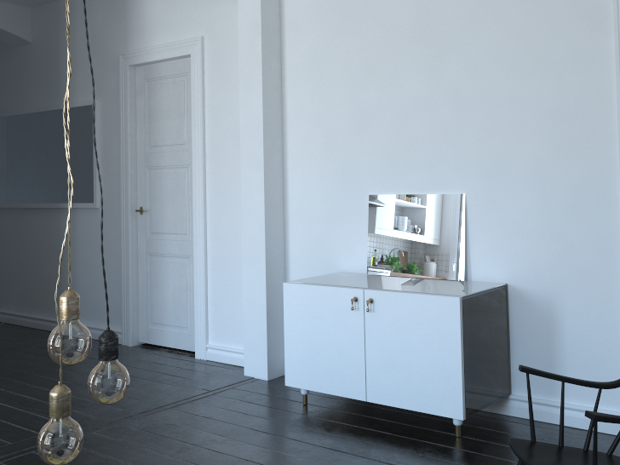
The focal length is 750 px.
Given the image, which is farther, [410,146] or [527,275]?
[410,146]

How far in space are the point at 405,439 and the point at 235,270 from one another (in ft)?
7.00

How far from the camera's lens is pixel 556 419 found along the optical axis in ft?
13.4

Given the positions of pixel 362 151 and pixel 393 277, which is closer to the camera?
pixel 362 151

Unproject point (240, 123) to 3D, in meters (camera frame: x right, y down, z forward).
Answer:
(-0.49, -0.76, 5.24)

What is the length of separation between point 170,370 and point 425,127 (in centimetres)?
259

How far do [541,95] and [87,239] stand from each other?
4393mm

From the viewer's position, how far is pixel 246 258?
17.3 ft

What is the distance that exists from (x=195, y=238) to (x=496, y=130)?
104 inches

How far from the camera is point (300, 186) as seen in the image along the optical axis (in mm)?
5185

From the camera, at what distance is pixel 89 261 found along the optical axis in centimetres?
684

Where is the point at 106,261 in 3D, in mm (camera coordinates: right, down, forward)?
(-1756, 244, 6679)

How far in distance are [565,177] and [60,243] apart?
488cm

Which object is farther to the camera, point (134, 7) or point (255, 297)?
point (134, 7)

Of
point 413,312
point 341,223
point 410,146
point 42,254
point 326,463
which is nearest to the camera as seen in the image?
point 326,463

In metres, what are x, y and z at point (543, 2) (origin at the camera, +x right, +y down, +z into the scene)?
(1.28, -1.26, 3.95)

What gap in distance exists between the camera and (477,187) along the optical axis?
431 cm

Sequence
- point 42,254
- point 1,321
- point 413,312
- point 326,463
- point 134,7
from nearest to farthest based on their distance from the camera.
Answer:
point 326,463 → point 413,312 → point 134,7 → point 42,254 → point 1,321

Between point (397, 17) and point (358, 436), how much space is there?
2474mm

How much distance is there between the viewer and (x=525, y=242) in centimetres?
414

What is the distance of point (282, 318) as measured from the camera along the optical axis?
5313 mm

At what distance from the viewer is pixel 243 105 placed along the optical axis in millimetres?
5216

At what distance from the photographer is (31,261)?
7.47m
